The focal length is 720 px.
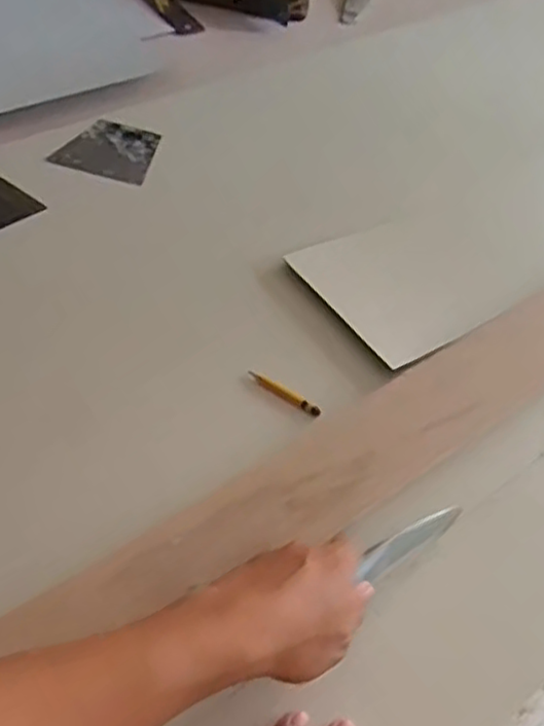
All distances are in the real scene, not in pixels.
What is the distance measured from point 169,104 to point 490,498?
59.2 cm

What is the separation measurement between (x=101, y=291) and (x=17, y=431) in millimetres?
207

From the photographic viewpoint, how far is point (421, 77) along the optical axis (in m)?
1.019

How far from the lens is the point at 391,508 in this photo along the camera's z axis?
554 mm

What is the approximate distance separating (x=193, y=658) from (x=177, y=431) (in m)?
0.579

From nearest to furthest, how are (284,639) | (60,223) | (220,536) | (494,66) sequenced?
(284,639) < (220,536) < (60,223) < (494,66)

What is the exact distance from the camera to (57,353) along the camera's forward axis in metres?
0.874

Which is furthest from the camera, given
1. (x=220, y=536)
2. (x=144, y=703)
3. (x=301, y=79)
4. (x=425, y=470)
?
(x=301, y=79)

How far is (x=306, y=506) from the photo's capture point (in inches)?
21.15

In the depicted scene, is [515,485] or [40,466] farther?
[40,466]

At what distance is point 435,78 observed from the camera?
1028 mm

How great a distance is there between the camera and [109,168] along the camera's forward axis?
31.37 inches

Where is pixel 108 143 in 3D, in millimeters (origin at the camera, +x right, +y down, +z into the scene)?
(-187, -251, 826)

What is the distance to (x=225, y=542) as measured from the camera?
0.515 meters

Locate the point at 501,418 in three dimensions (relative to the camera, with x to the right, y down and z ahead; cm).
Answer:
(19.9, 4.8, 61.6)

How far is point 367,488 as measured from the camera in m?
0.555

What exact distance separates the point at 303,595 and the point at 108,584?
0.501ft

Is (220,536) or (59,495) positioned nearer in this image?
(220,536)

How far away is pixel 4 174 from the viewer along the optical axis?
79.3 cm

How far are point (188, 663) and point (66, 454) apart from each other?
1.990 ft

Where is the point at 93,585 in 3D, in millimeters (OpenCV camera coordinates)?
(-120, 149, 486)

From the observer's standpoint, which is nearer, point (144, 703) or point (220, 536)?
point (144, 703)

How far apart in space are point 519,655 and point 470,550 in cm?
8.5
